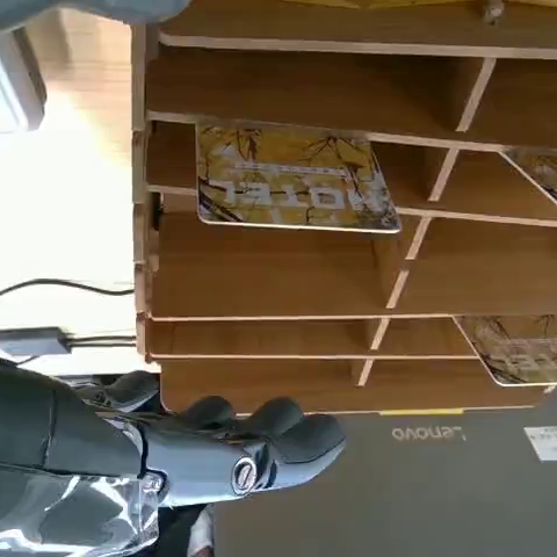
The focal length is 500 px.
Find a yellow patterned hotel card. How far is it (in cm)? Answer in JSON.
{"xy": [295, 178], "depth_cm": 13.8}
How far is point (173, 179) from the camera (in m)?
0.161
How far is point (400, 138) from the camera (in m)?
0.154
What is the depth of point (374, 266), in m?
0.215
